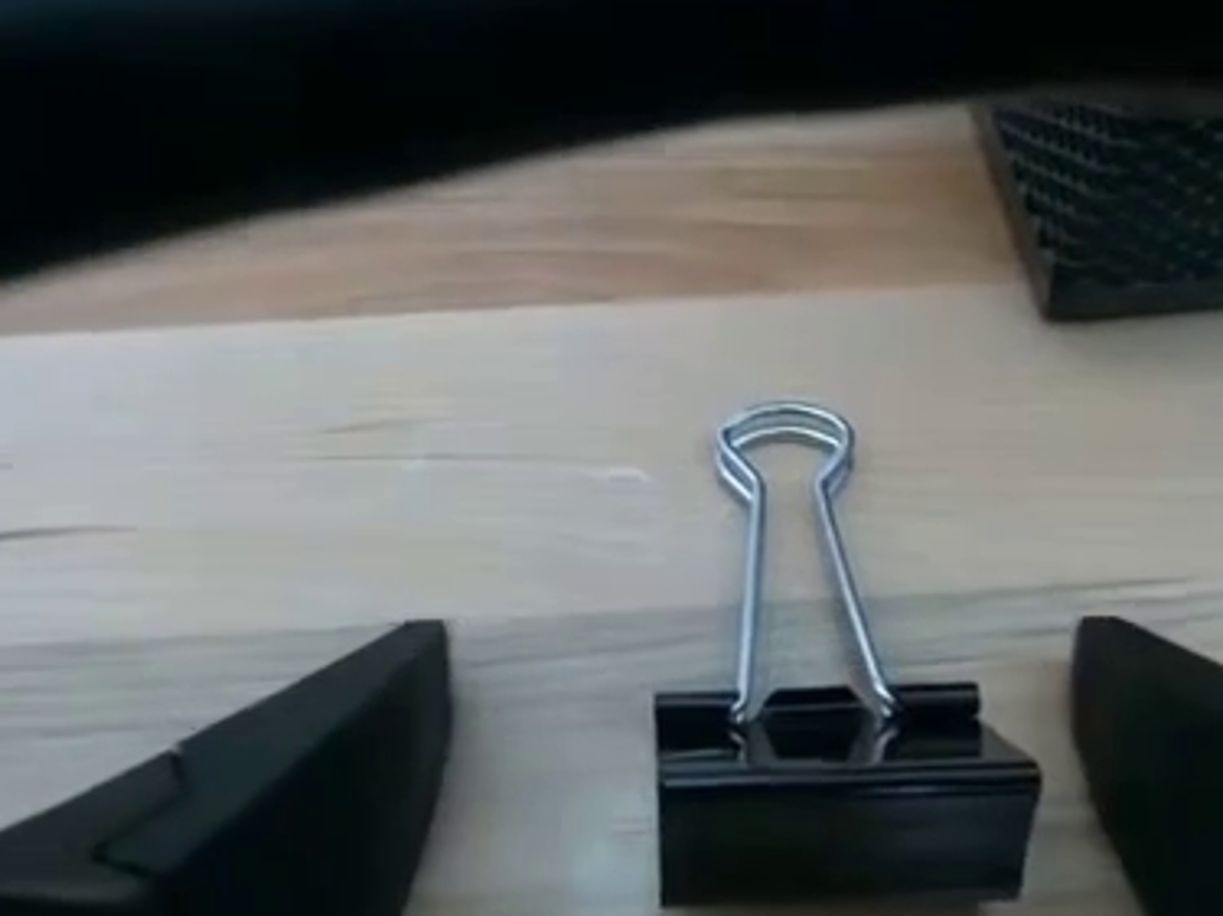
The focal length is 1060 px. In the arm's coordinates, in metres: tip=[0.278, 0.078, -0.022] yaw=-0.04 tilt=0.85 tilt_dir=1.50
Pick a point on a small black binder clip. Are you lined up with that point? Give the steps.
Small black binder clip: at (849, 797)
Spot straight below the gripper: (771, 678)
Error right in the picture ≈ 0.004 m
Error up in the picture ≈ -0.017 m
Picture right, in the arm's axes = (cos(yaw), sin(yaw)) = (cos(-0.04), sin(-0.04)) = (0.999, -0.040)
Picture up, in the arm's axes = (-sin(yaw), cos(yaw)) = (0.040, 0.999)
Move = error right × picture right + error up × picture up = 0.004 × (0.999, -0.040) + (-0.017) × (0.040, 0.999) = (0.003, -0.017) m
New position = tip + move = (0.278, 0.078) + (0.003, -0.017) = (0.281, 0.061) m
Distance to move = √(0.003² + (-0.017)²) = 0.017 m
Lined up (within 0.02 m)? 0.017 < 0.02, so yes
